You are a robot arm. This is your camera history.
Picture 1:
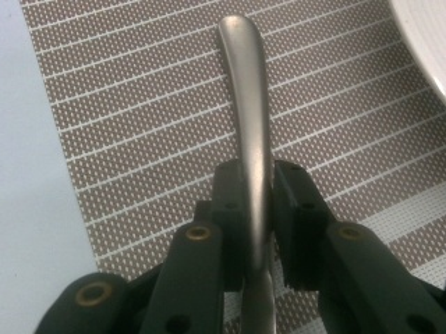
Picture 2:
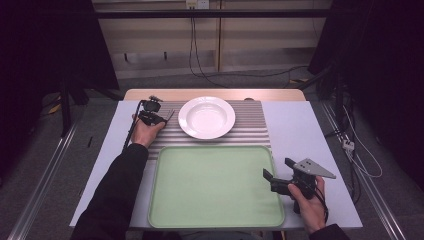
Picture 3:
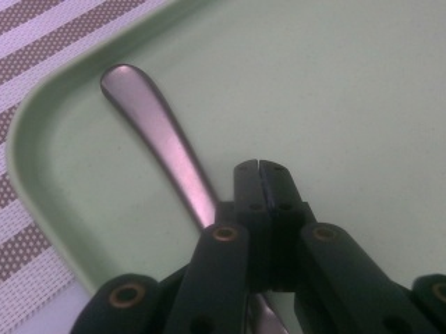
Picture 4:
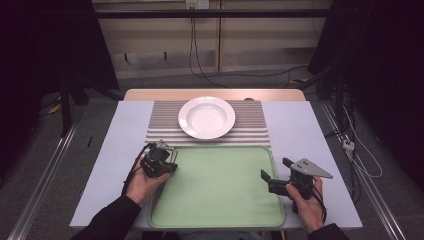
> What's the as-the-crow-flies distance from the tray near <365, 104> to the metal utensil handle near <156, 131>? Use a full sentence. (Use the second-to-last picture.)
A straight line from the tray near <365, 104> to the metal utensil handle near <156, 131> would be 89 millimeters long.
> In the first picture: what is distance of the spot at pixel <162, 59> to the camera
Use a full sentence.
The spot at pixel <162, 59> has a depth from the camera of 128 millimeters.
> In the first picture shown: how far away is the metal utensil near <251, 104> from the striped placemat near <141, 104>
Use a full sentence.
The direct distance between the striped placemat near <141, 104> and the metal utensil near <251, 104> works out to 44 millimeters.
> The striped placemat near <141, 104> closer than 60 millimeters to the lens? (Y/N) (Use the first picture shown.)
N
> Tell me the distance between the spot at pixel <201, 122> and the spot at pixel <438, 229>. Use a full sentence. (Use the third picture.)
Taking depth into account, the spot at pixel <201, 122> and the spot at pixel <438, 229> are 103 millimeters apart.
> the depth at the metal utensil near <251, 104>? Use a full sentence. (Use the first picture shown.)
Measured from the camera, the metal utensil near <251, 104> is 113 millimeters away.
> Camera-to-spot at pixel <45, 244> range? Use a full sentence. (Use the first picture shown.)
The distance from the camera to the spot at pixel <45, 244> is 105 millimeters.
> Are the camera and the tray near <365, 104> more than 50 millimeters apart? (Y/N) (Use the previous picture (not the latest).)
Y
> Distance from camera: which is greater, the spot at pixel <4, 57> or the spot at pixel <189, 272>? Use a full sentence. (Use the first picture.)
Ranking the spot at pixel <4, 57> and the spot at pixel <189, 272> by depth, the farther comes out as the spot at pixel <4, 57>.
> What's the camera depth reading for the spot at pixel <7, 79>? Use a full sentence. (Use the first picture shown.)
The camera's distance to the spot at pixel <7, 79> comes out to 123 millimeters.
